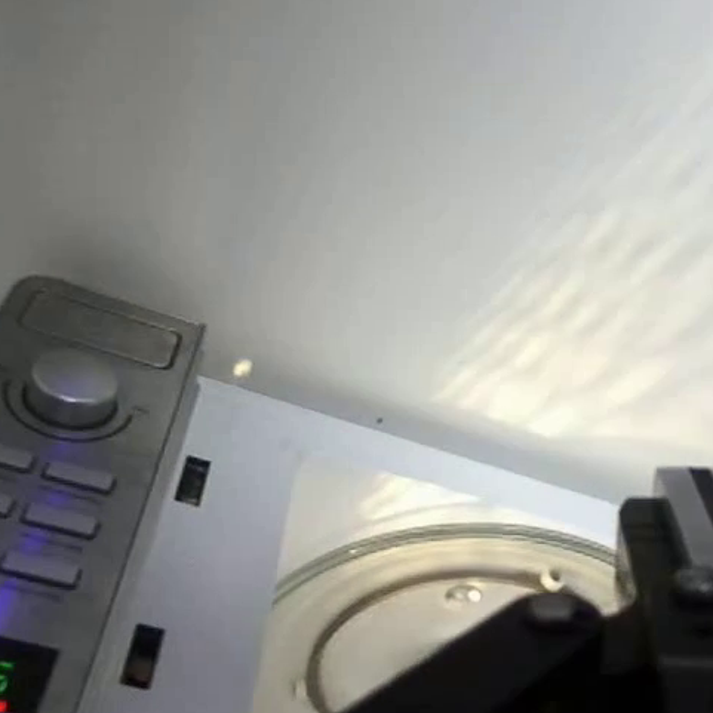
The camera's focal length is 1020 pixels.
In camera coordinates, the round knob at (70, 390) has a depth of 36.9 cm.
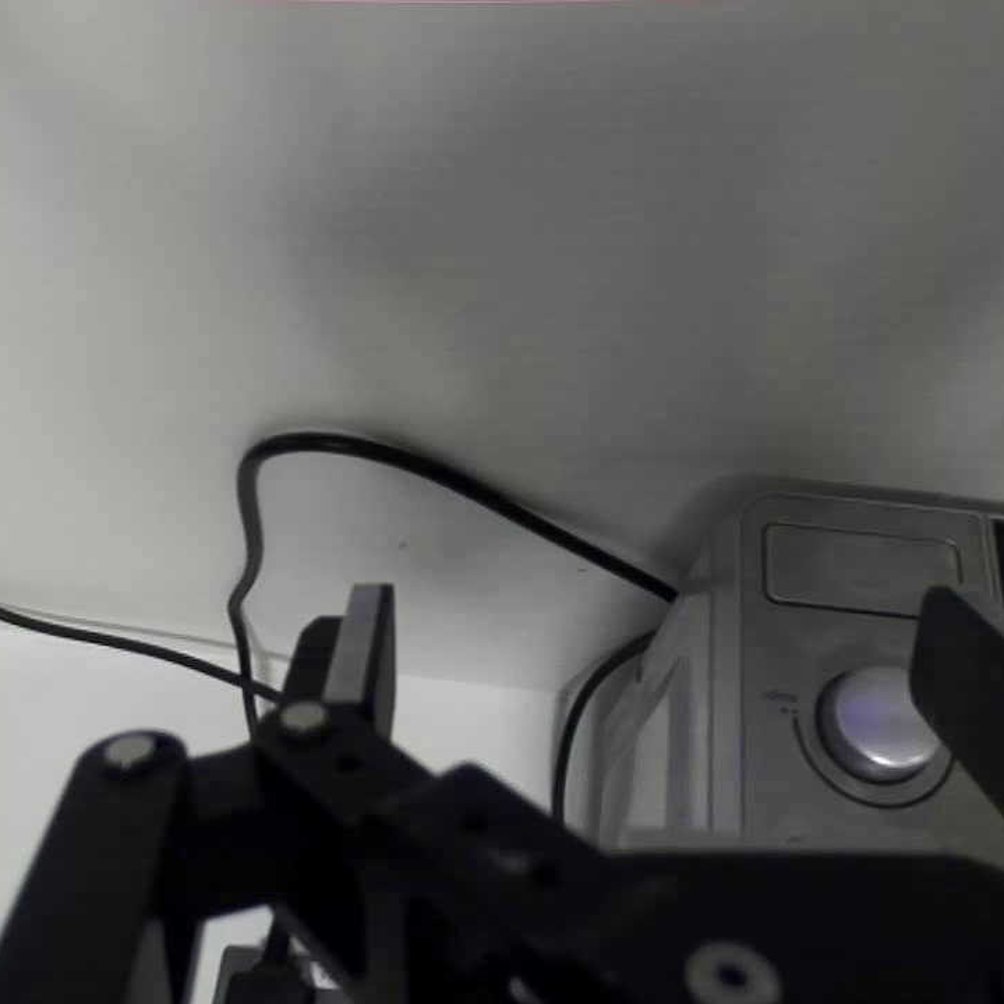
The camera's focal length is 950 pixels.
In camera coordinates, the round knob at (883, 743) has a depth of 25.8 cm.
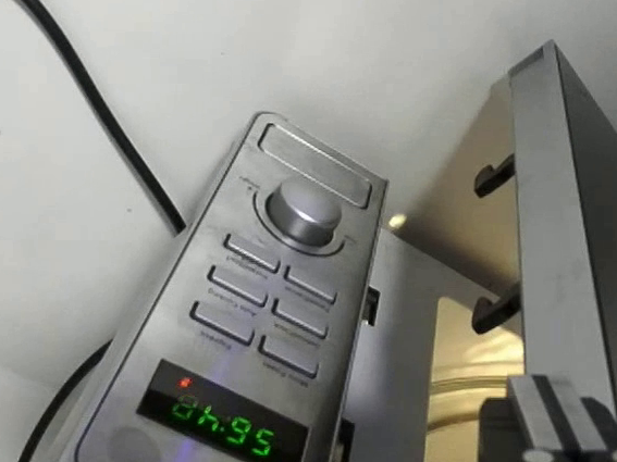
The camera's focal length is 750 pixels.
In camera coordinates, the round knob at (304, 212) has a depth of 31.6 cm.
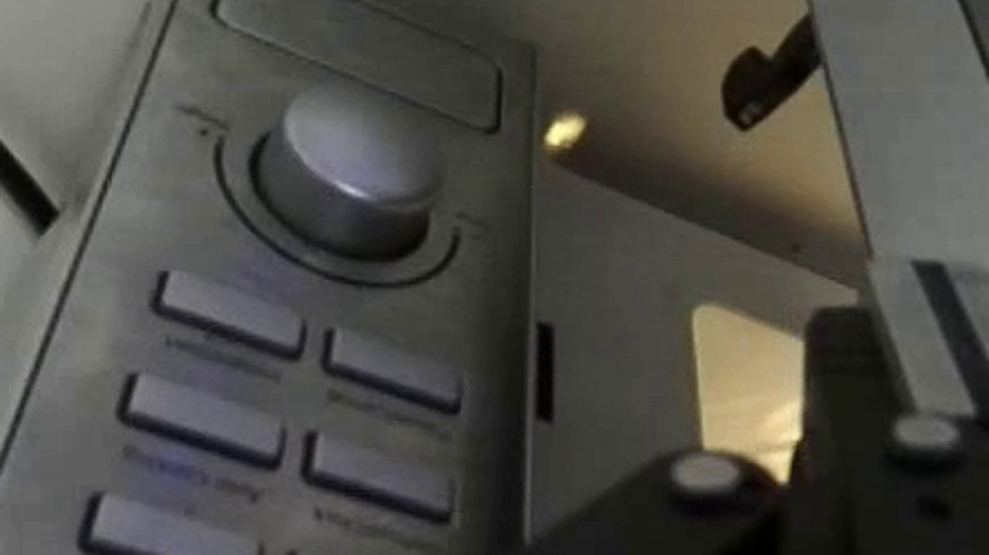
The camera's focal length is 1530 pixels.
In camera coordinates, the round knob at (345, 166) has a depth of 25.6 cm.
